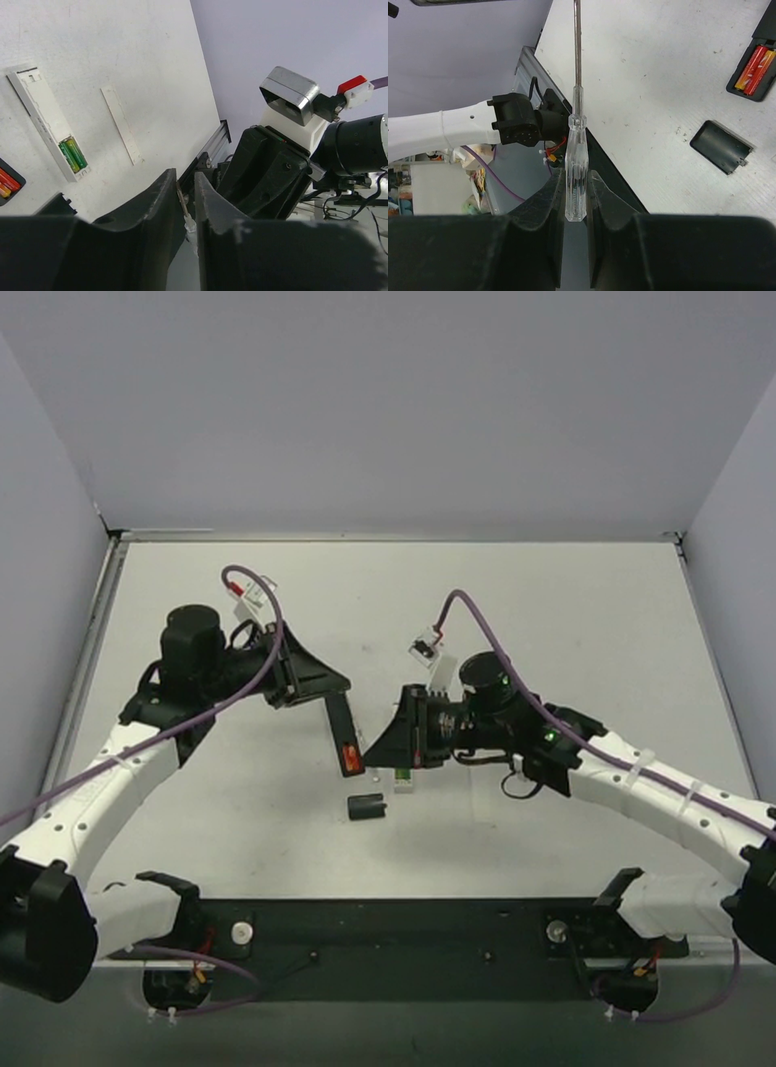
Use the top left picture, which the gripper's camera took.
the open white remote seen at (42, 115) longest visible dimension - 146 mm
